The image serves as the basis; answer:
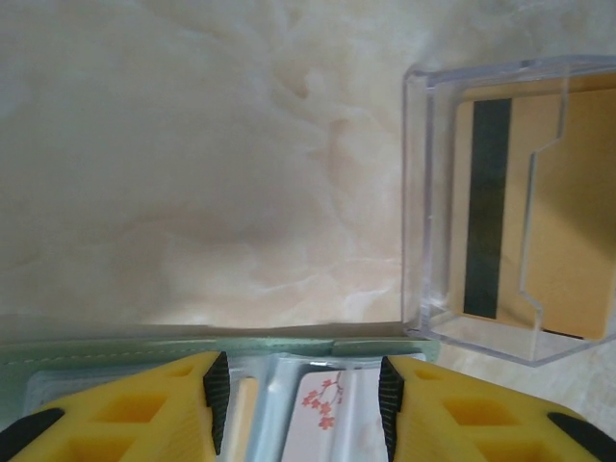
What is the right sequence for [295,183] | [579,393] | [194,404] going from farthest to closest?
[579,393]
[295,183]
[194,404]

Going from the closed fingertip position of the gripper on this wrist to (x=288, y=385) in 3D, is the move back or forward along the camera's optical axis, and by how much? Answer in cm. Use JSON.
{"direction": "forward", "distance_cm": 3.3}

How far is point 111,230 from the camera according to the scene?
9.7cm

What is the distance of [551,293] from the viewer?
138 mm

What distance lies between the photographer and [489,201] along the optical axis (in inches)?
5.86

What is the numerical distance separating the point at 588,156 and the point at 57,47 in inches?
6.07

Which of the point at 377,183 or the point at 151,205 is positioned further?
the point at 377,183

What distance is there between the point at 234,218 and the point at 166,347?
0.138 feet

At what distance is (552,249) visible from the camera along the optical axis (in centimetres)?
13.5

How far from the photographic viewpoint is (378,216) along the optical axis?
143 millimetres

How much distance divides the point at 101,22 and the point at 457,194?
0.14m

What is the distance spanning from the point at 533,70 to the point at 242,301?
0.17 meters

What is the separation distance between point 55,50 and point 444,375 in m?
0.11

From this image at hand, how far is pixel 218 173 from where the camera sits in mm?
108

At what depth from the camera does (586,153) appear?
0.12 meters

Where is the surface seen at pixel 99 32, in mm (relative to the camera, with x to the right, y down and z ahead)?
(-47, -47, 87)

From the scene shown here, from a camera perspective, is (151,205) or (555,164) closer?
(151,205)

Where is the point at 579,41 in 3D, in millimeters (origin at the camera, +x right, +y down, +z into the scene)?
(143, -99, 193)

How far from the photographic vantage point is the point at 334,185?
0.426ft

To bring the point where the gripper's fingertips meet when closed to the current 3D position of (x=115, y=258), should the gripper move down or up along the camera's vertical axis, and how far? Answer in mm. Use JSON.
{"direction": "up", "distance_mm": 28}

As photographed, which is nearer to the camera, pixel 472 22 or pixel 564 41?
pixel 472 22

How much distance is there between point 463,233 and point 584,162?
53 millimetres

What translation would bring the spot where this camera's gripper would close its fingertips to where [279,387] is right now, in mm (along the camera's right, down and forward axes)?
(-8, 17, 32)

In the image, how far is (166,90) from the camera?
97 millimetres

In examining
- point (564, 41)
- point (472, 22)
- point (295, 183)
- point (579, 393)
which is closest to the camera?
point (295, 183)

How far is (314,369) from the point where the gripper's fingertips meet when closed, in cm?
3.7

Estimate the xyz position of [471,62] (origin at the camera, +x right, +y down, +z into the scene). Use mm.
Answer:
(69, -71, 154)
